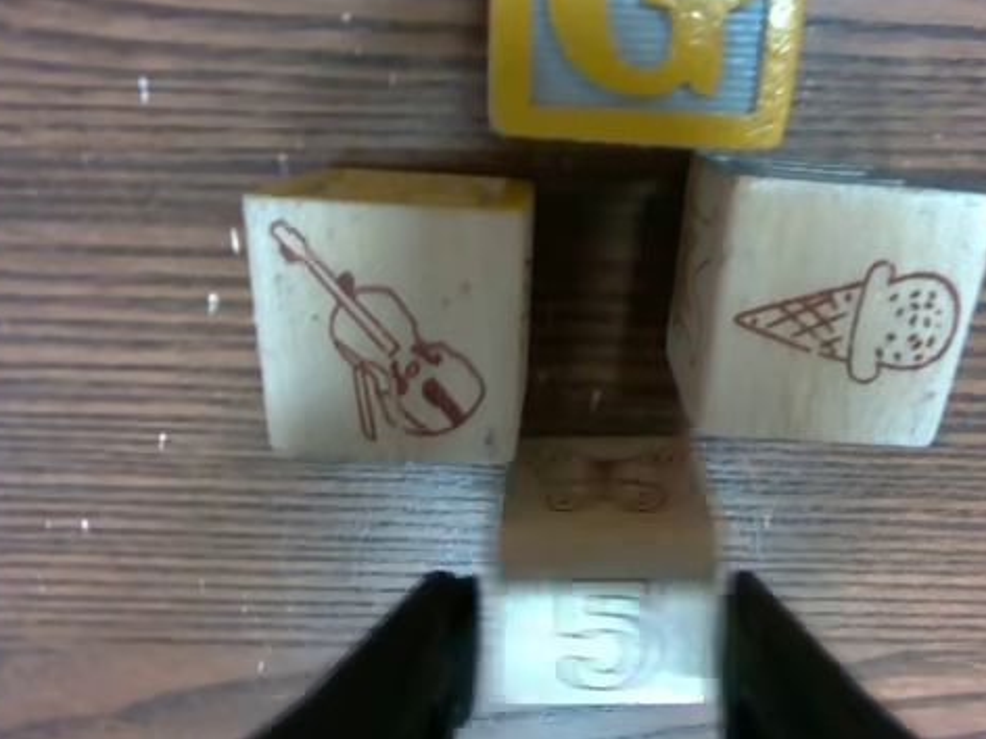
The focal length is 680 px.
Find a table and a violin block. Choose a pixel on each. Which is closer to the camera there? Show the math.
Table: at (74, 120), depth ≈ 9.5 cm
Violin block: at (389, 314), depth ≈ 7.5 cm
Depths: 7.5 < 9.5
Closer: violin block
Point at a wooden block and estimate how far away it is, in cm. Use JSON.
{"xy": [604, 506], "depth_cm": 9.7}
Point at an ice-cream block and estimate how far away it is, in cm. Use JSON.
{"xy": [838, 307], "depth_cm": 7.5}
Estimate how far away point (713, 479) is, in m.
0.118
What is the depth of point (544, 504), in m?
0.097
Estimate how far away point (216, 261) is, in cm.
10.3
